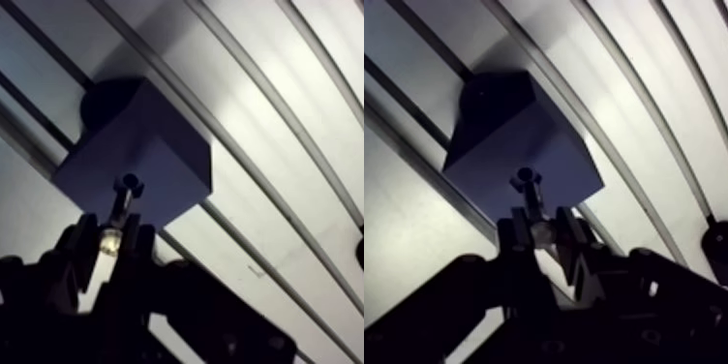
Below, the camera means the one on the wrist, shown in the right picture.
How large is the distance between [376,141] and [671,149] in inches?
9.82

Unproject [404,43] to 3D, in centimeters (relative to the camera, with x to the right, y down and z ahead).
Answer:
(-9.9, -10.2, 24.2)

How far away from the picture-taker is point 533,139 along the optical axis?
8.58 inches

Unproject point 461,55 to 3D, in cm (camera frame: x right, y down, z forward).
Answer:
(-5.9, -9.2, 25.3)

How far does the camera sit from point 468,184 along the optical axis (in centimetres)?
22.8

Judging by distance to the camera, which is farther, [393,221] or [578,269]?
[393,221]

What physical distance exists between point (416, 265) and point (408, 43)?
0.21 meters

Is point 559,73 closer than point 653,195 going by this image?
Yes

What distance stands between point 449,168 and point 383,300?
0.23 meters

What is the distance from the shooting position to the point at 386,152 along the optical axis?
0.889 feet

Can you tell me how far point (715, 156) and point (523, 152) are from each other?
20.0 centimetres

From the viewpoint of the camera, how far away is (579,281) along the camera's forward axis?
0.14 metres

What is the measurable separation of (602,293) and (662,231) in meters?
0.28

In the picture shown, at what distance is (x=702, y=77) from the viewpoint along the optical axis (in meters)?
0.29

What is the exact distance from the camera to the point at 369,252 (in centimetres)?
32.4

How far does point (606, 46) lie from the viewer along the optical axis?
26.9 cm

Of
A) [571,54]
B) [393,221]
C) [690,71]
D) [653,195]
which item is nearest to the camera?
[571,54]

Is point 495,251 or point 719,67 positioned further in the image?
point 495,251

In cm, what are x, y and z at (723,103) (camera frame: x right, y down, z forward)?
(15.8, -6.7, 29.4)

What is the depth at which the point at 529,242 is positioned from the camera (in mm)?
143

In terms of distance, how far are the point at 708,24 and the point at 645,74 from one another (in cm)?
7.0

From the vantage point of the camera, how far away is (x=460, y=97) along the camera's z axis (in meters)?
0.26

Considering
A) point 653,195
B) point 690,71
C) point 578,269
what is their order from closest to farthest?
point 578,269 → point 690,71 → point 653,195
